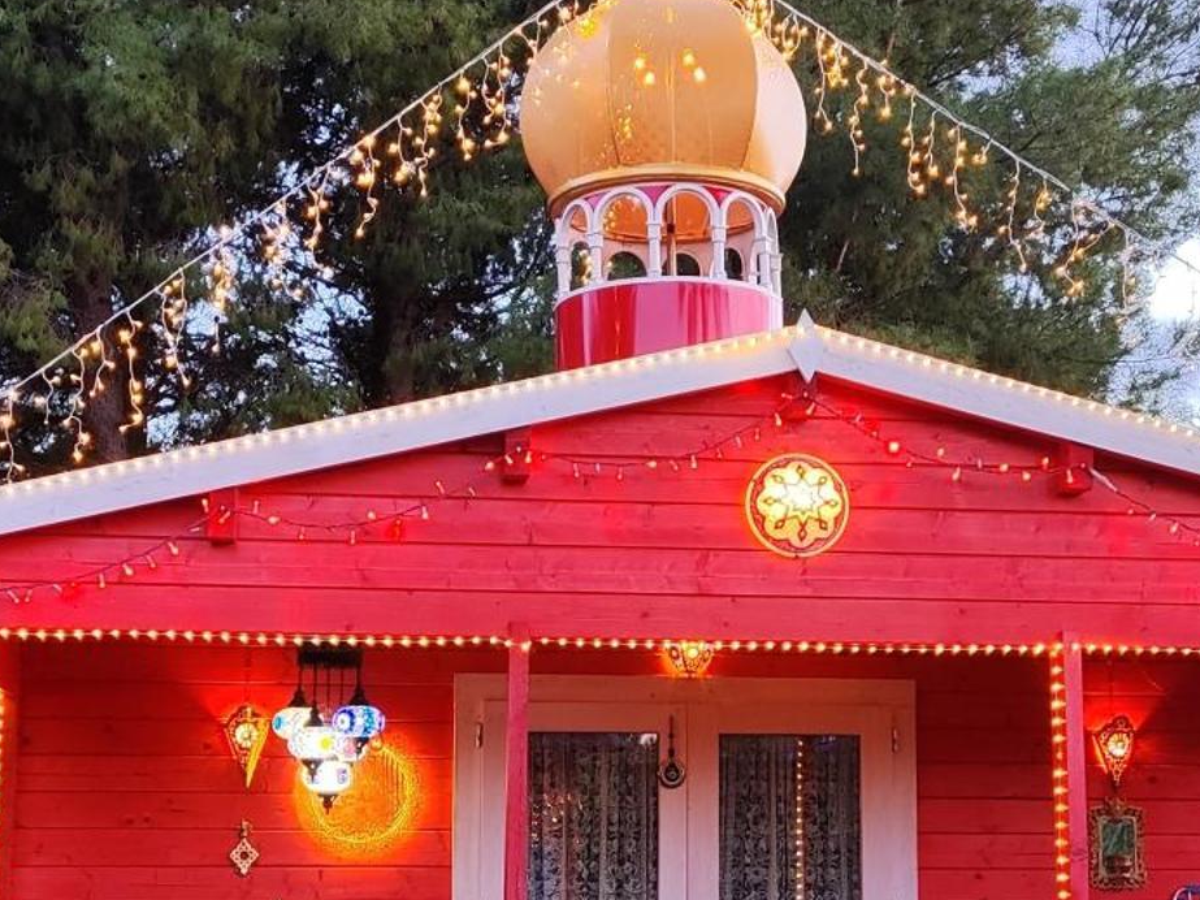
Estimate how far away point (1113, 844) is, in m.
8.148
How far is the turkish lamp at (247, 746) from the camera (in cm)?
764.1
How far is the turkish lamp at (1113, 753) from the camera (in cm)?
812.5
